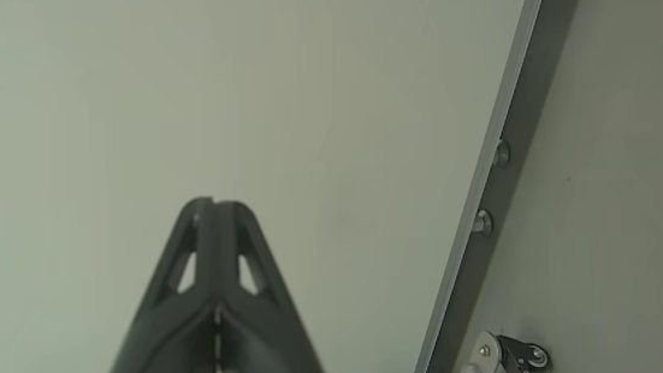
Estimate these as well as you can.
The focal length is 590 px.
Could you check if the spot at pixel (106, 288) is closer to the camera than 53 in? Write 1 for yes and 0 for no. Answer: 1
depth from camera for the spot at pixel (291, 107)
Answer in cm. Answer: It's about 69.2 cm away.
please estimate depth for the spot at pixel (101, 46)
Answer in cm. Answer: Close to 59.3 cm.
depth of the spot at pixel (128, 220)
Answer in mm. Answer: The camera is 708 mm from the spot at pixel (128, 220).
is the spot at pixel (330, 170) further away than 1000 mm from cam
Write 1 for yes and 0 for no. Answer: 0
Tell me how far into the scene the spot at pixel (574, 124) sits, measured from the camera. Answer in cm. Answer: Close to 75.8 cm.
